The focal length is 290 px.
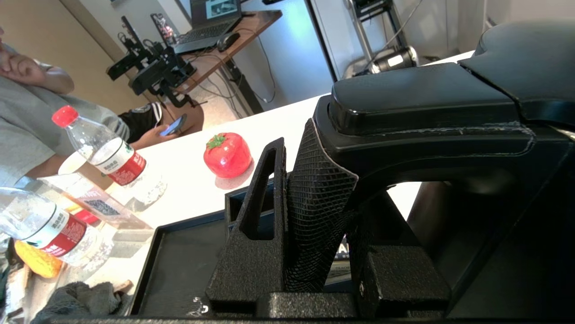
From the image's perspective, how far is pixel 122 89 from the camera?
8.778 ft

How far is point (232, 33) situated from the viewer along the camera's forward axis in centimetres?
111.9

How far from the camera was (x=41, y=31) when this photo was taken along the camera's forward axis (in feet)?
7.02

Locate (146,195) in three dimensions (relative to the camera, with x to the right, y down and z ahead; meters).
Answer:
(-0.262, 0.055, 0.537)

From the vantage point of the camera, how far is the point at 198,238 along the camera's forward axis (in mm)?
436

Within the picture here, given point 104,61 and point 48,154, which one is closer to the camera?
point 48,154

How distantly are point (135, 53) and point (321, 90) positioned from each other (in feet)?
3.50

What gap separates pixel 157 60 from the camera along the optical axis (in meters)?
1.02

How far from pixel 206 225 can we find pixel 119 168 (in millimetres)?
186

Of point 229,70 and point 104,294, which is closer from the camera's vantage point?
point 104,294

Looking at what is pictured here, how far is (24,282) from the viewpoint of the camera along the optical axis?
1.657 feet

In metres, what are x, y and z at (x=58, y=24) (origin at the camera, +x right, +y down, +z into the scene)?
(-1.816, -1.116, 2.287)

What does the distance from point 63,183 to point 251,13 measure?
1085 mm

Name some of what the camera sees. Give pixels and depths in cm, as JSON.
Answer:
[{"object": "black tray", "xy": [179, 265], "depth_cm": 41.7}]

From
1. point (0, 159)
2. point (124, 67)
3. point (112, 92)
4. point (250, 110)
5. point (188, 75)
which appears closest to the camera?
point (0, 159)

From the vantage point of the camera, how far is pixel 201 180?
1.748ft

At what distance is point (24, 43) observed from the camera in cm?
200.4

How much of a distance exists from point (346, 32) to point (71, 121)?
57.84 inches
